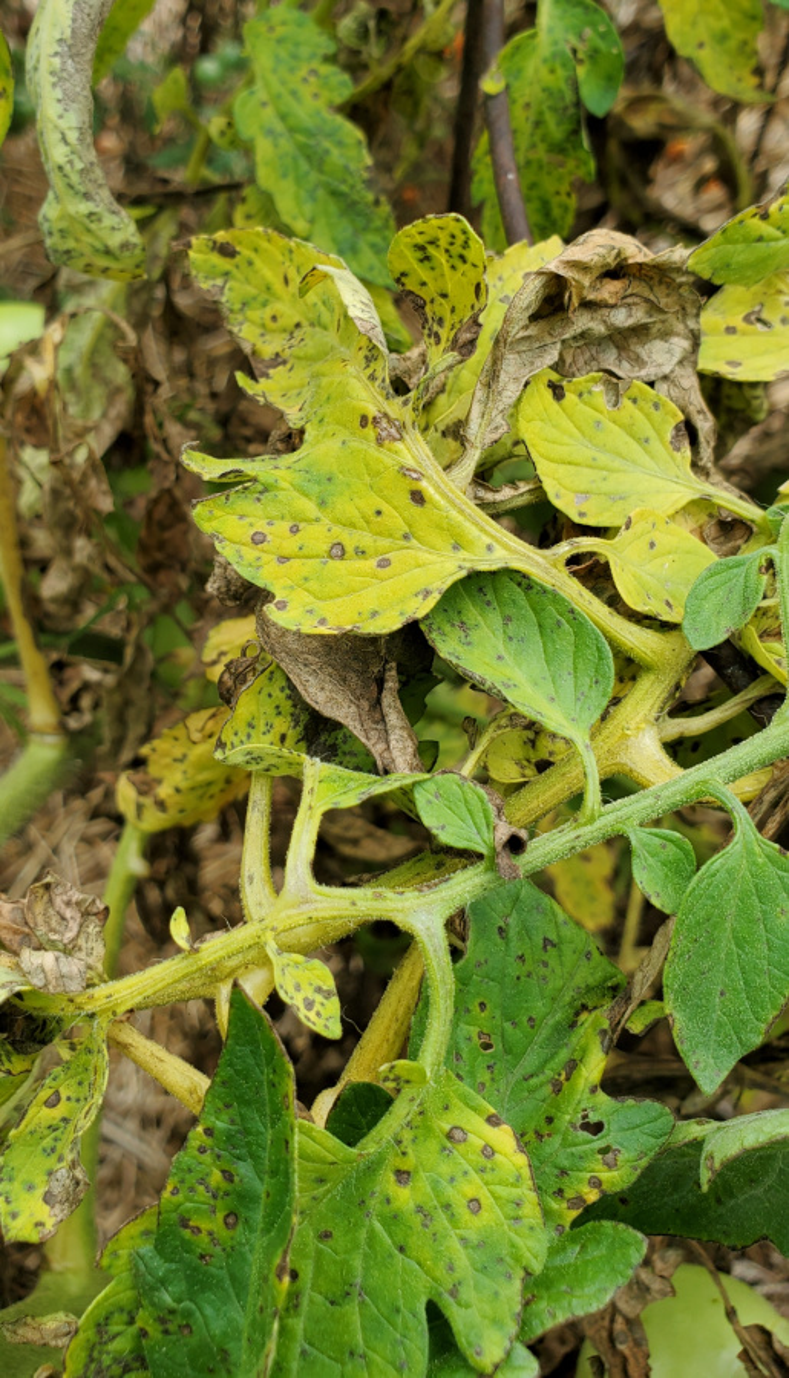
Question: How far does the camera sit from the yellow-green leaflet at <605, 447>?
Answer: 31.0 centimetres

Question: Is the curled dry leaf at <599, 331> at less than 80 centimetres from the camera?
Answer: yes

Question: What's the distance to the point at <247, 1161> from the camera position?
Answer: 25.3 centimetres

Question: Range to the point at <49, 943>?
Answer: 27.3 centimetres

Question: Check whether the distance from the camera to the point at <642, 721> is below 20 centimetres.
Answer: no

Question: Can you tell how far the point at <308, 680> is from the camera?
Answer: 29.8 centimetres

